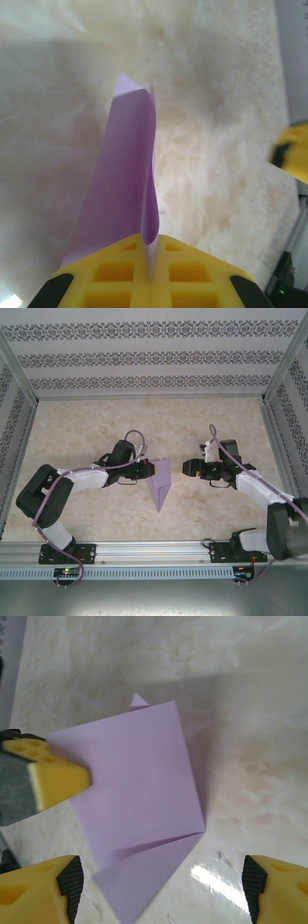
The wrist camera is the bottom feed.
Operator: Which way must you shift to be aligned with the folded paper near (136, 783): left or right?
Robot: Left.
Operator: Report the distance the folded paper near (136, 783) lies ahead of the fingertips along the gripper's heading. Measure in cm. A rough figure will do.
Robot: Approximately 9 cm.
